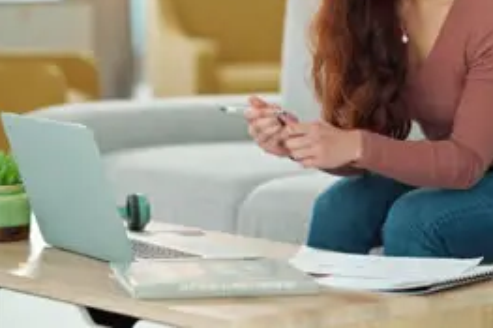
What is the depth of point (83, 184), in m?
2.455
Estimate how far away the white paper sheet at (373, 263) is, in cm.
230.1
